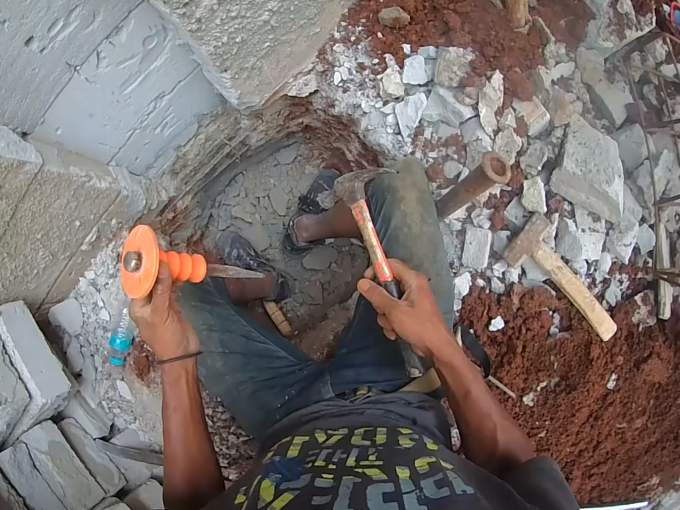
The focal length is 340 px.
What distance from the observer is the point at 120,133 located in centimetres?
48.8

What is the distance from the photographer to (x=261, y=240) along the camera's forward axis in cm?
98.5

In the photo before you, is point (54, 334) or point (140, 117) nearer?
point (140, 117)

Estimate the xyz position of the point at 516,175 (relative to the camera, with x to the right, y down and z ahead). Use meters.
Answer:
(0.309, -0.135, 0.519)

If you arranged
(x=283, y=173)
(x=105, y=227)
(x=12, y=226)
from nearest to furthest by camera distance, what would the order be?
(x=12, y=226) < (x=105, y=227) < (x=283, y=173)

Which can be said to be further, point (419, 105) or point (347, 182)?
point (419, 105)

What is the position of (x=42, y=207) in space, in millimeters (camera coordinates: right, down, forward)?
(-444, -76, 364)

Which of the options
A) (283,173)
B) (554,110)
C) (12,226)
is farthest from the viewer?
(283,173)

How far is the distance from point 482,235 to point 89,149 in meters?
0.712

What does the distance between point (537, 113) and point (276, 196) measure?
0.728 metres

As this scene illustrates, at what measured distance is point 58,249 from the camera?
46.3 cm

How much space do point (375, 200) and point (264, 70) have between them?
0.316 m

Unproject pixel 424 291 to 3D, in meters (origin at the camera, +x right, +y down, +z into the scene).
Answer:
(0.100, 0.042, 0.391)

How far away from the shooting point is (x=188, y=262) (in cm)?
35.6

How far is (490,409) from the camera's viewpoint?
354 millimetres

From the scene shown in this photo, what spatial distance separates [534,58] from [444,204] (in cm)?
34.6

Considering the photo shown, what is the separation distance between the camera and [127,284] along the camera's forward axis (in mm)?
304

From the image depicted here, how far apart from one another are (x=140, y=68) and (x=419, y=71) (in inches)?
18.89

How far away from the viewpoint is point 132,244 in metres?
0.311

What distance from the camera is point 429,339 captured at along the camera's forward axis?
372 millimetres

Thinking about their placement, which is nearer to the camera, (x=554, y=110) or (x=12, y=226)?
(x=12, y=226)

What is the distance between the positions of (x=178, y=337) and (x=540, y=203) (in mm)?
588

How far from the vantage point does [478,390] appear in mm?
364
